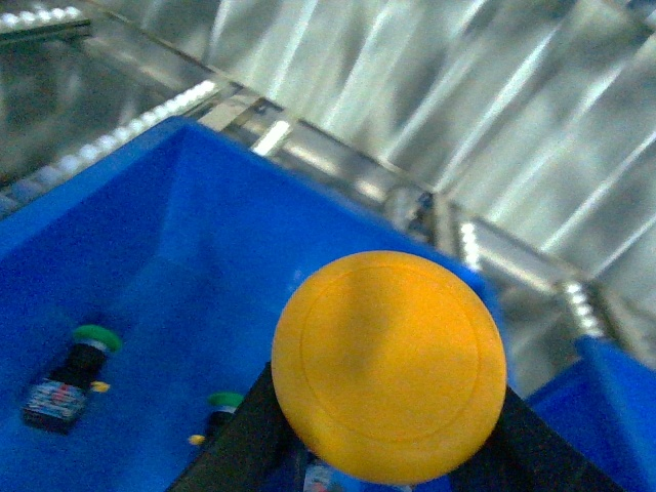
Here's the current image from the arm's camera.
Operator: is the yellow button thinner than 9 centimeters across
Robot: yes
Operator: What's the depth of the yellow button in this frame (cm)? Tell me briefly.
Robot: That's 6.8 centimeters.
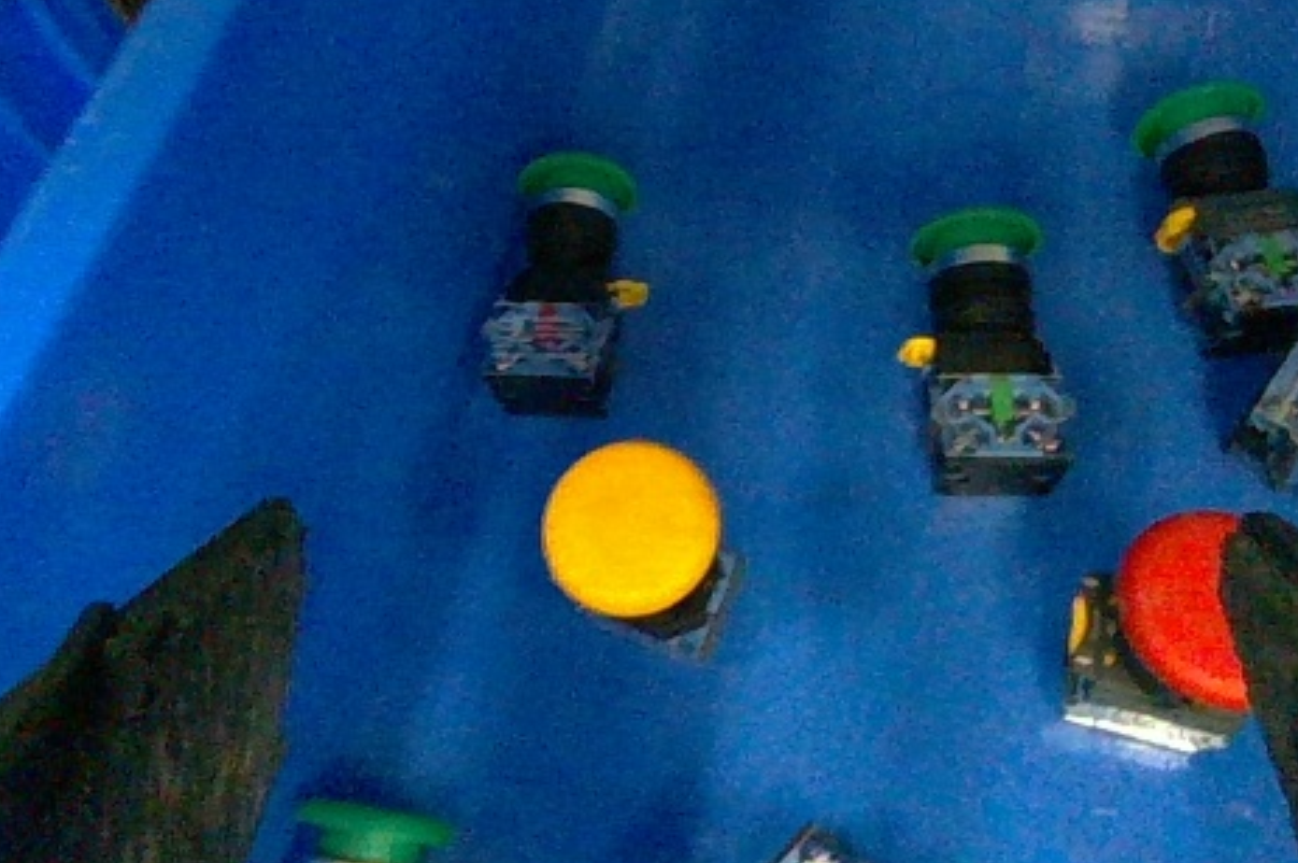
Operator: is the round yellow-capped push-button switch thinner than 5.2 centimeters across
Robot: yes
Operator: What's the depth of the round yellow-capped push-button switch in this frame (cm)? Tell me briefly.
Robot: That's 24.1 centimeters.
